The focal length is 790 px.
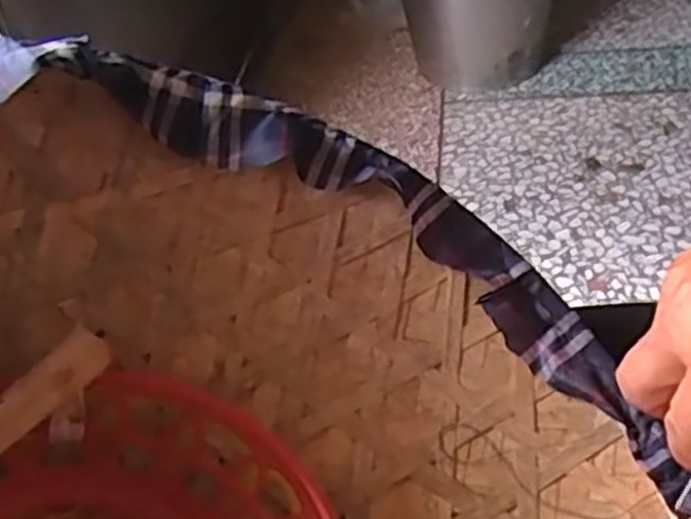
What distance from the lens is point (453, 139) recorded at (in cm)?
124.7

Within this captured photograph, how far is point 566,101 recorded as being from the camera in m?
1.284

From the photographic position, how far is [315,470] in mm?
369

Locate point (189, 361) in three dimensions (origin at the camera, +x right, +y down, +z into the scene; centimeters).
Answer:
(-7.2, 4.6, 37.8)

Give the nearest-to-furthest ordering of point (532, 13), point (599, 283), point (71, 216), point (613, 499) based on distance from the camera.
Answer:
point (613, 499) → point (71, 216) → point (599, 283) → point (532, 13)

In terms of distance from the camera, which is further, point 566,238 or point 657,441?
point 566,238

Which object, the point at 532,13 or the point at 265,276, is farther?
the point at 532,13

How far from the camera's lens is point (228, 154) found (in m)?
0.380

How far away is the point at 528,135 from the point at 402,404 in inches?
36.69

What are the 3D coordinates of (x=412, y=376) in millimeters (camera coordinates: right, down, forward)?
(32, 54, 375)

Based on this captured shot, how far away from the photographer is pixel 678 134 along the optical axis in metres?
1.178

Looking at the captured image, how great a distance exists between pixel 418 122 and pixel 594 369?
0.978 metres

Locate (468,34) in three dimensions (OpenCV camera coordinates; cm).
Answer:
(20.2, -36.9, 126.3)

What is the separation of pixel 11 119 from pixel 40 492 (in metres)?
0.159

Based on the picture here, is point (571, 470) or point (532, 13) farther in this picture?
point (532, 13)

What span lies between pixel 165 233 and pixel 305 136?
0.082 meters

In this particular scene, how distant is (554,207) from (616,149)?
0.170 metres

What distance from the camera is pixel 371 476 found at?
0.363m

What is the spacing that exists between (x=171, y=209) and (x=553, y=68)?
1115 millimetres

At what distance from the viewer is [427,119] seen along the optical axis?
1299mm

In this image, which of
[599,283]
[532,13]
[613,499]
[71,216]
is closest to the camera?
[613,499]

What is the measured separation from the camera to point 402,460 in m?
0.364

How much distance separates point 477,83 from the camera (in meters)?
1.333
